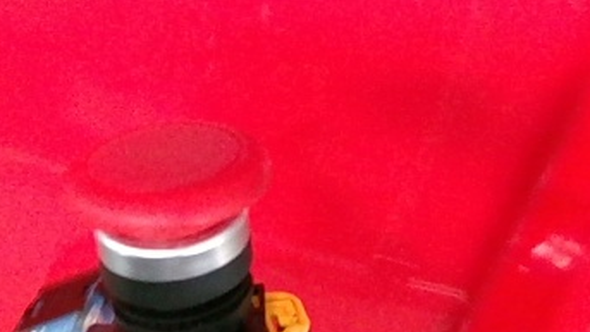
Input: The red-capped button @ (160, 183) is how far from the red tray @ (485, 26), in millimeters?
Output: 122mm
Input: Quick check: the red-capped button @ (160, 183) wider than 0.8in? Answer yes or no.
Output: yes
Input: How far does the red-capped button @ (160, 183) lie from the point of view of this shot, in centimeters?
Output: 12.6cm
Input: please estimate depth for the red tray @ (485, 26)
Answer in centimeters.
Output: 19.9cm
